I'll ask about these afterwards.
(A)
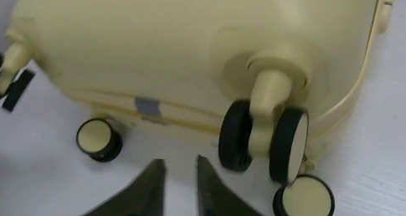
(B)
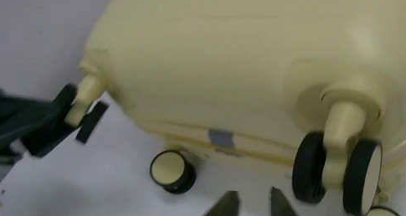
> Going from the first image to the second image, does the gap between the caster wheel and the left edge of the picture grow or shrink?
grow
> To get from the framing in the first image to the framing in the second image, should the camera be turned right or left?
left
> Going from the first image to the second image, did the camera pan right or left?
left
